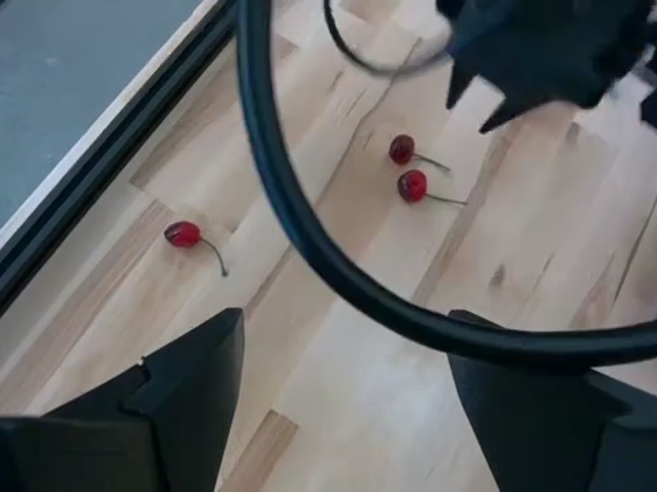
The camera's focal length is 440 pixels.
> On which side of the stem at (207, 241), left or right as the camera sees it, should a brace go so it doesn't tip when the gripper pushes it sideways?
left
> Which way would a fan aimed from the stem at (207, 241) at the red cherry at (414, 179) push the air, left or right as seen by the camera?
right
